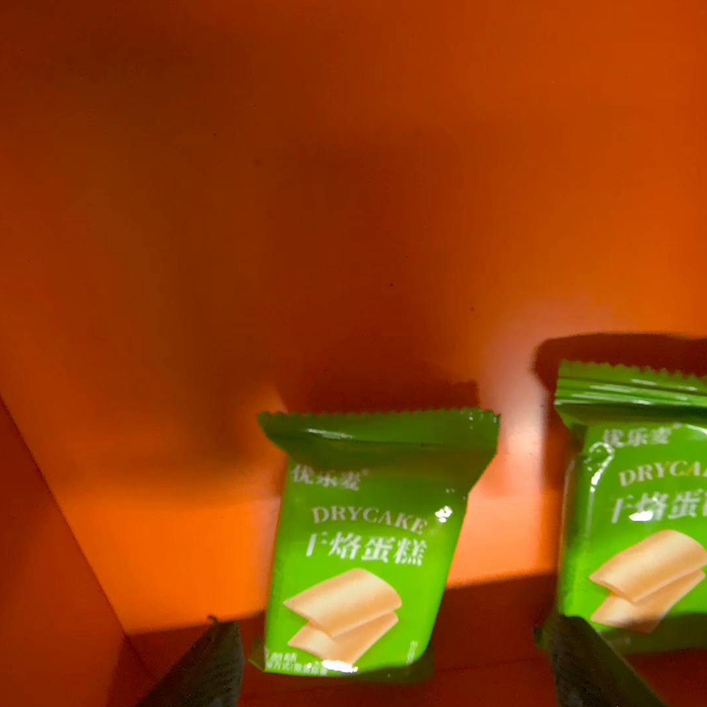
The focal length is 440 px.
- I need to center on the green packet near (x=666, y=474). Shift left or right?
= right
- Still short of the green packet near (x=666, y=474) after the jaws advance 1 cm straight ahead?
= yes
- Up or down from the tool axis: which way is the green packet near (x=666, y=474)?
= up
